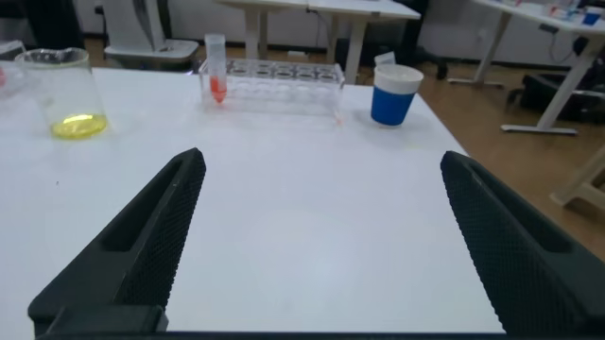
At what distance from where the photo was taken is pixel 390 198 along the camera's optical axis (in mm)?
392

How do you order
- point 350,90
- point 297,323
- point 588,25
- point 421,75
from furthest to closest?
point 588,25, point 350,90, point 421,75, point 297,323

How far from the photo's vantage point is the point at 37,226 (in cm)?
31.4

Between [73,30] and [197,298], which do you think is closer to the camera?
[197,298]

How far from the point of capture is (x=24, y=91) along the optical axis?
543 mm

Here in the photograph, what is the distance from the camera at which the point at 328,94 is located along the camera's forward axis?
20.57 inches

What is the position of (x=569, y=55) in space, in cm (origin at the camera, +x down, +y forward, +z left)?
(-135.7, 348.7, -309.7)

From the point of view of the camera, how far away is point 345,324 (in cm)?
26.0

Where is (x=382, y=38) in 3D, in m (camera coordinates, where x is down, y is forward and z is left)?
(-1.421, 3.212, -0.866)

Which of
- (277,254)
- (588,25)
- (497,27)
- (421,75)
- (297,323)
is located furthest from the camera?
(497,27)

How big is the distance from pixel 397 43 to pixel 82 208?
11.188 ft

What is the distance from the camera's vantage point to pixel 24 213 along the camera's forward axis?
0.325 metres

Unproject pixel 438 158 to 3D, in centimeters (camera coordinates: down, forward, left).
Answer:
(-2.3, 47.5, -21.4)

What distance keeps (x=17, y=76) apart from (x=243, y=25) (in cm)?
304.7

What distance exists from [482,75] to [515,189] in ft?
5.536

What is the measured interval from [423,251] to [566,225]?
1.587 metres

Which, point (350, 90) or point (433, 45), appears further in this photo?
point (433, 45)

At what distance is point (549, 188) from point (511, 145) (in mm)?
449

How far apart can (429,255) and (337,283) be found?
109 mm

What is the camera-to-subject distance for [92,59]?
2.715 m

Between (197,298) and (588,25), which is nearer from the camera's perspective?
(197,298)

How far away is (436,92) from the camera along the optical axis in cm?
269.6

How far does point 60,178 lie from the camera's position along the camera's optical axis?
1.227ft
